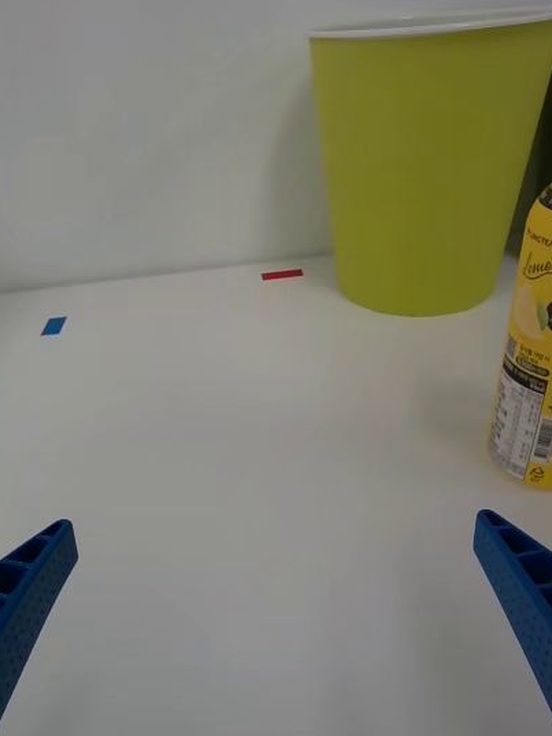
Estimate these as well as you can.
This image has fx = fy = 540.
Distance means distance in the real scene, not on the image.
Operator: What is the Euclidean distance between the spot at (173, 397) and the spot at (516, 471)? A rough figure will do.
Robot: 252mm
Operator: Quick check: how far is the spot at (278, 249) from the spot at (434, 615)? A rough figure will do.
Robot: 463mm
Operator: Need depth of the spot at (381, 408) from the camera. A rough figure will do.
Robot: 392mm
